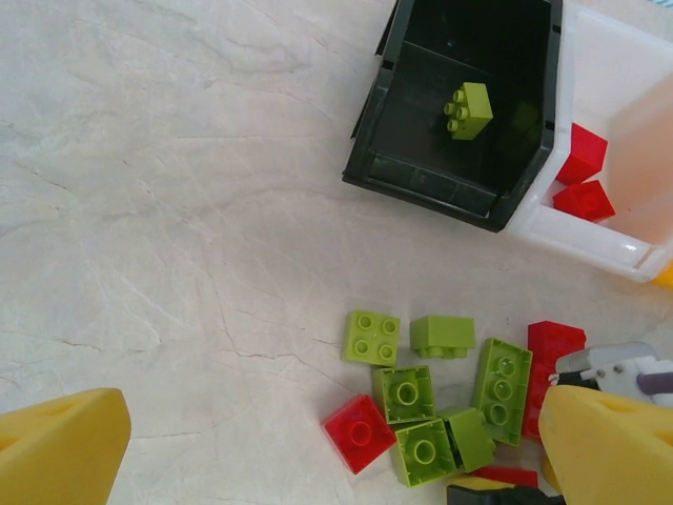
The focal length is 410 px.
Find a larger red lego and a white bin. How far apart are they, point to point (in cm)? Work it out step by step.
Larger red lego: at (552, 341), depth ~ 28.5 cm
White bin: at (615, 68), depth ~ 33.9 cm
Difference in the image plane ~ 23.0 cm
Depth difference = 33.9 - 28.5 = 5.4 cm
Distance = sqrt(difference in the image plane**2 + depth difference**2) = sqrt(23.0**2 + 5.4**2) = 23.6 cm
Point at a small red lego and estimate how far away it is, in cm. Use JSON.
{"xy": [506, 473], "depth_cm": 24.8}
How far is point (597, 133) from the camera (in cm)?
38.0
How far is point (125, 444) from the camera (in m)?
0.093
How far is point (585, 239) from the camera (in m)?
0.292
